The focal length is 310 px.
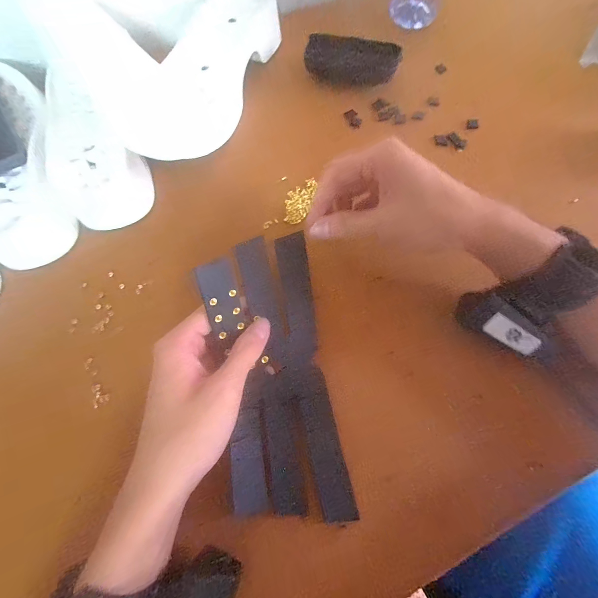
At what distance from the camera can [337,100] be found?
362 millimetres

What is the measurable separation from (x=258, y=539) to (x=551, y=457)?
228 millimetres

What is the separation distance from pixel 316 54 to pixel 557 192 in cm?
37.7

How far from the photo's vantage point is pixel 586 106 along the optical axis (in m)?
0.38

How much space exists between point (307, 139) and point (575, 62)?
0.38m

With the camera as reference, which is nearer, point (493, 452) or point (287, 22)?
point (493, 452)

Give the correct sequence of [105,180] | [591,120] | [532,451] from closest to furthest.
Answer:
[532,451] < [105,180] < [591,120]

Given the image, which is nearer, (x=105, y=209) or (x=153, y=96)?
(x=105, y=209)

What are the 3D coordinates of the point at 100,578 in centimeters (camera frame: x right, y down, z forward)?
(-10.2, 14.3, 15.8)

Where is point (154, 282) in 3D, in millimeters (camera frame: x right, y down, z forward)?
(-133, -16, 283)

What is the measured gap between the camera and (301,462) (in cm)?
22.8

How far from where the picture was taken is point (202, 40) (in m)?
0.35

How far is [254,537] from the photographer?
0.21m

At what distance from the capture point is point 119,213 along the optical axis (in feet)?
0.96

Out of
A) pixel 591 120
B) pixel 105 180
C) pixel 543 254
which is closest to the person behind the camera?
pixel 543 254

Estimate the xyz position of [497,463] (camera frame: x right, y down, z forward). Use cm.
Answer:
(15.4, 12.8, 24.0)

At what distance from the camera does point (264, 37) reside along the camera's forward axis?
1.208ft

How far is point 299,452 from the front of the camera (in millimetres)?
229

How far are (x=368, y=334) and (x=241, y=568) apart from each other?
0.19 metres

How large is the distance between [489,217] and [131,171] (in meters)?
0.29

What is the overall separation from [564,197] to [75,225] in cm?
60.2

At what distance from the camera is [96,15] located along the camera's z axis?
36.2cm

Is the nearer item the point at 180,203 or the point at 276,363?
the point at 276,363
